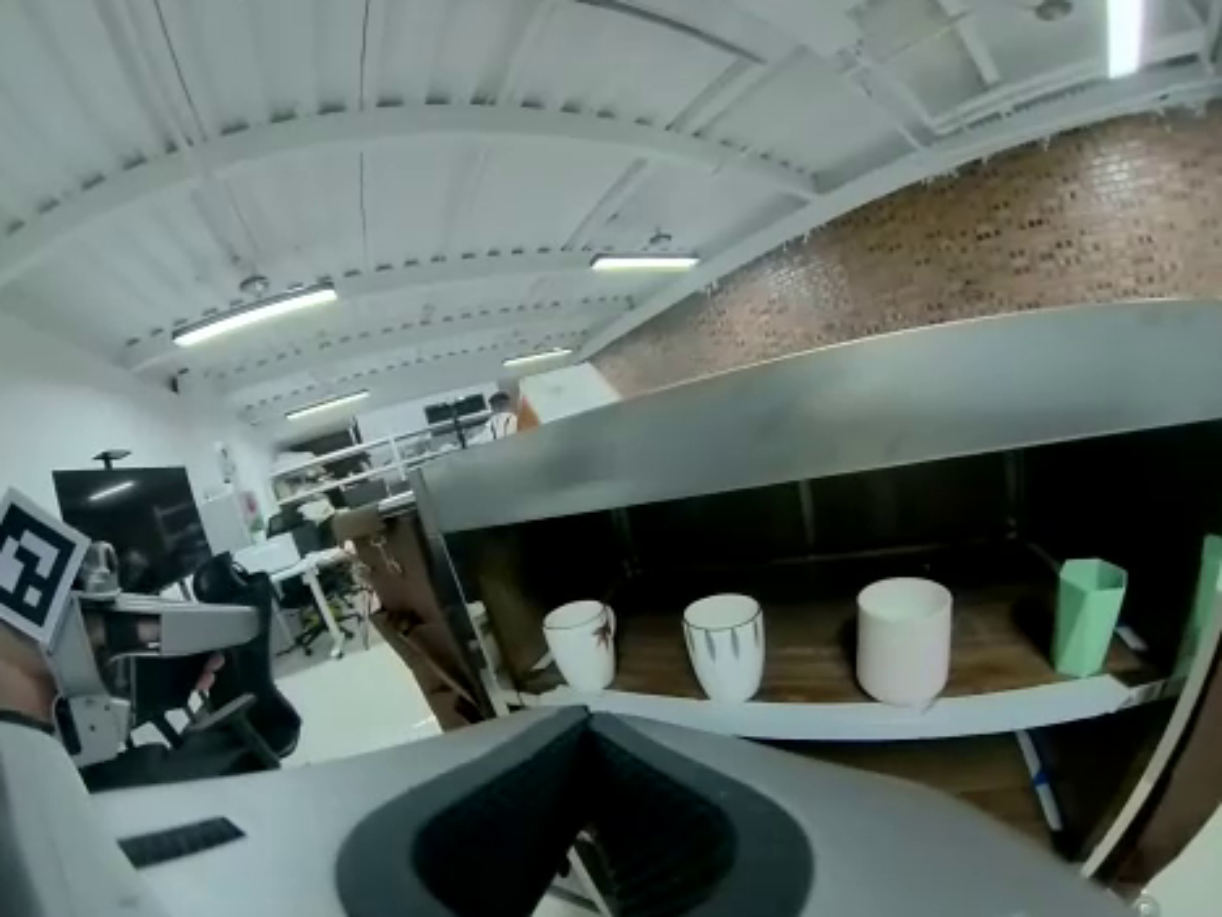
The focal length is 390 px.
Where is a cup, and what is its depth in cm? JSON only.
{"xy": [904, 617], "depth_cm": 27.3}
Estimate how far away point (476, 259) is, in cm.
300.7
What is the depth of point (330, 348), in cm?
362.1
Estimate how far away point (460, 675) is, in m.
0.524
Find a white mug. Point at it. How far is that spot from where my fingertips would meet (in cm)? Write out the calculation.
Where the fingertips would meet: at (576, 704), depth ≈ 10.7 cm
White mug: at (724, 630), depth ≈ 33.9 cm
Ahead = object depth − fingertip depth = 33.9 − 10.7 = 23.2 cm
Right of the fingertips ≈ 11.8 cm
Down from the fingertips ≈ 4.7 cm
Total distance = √(ahead² + right² + down²) = √(23.2² + 11.8² + 4.7²) = 26.4 cm
